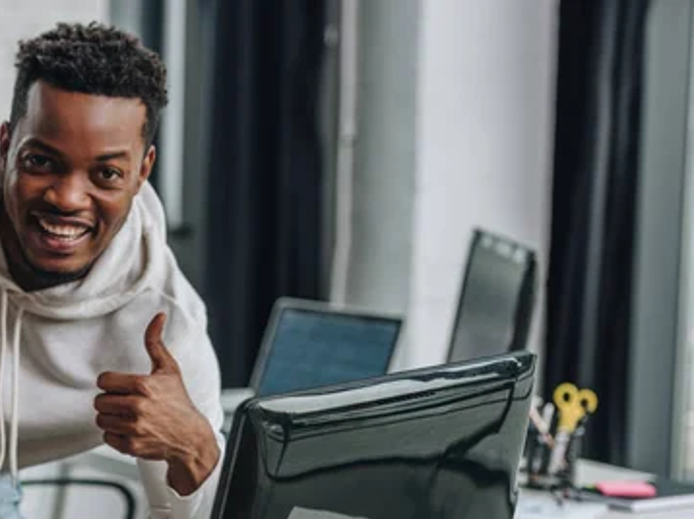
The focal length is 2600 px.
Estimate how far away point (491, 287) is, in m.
4.104
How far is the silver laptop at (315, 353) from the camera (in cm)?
460.0
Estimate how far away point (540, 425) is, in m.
4.067
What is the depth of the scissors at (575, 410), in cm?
405.1
